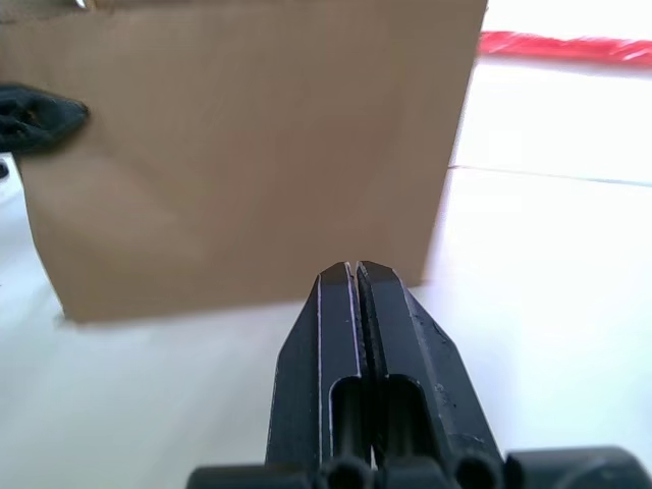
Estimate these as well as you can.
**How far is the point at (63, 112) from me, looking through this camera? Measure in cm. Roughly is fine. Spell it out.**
sixteen centimetres

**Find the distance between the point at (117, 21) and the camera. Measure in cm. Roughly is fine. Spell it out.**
fifteen centimetres

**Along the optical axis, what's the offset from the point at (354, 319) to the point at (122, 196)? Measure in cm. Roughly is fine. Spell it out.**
eleven centimetres

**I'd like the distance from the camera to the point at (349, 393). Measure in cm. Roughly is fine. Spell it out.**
six centimetres

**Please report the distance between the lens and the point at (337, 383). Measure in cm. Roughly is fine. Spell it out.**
six centimetres

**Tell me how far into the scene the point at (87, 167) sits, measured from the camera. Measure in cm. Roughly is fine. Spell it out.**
seventeen centimetres

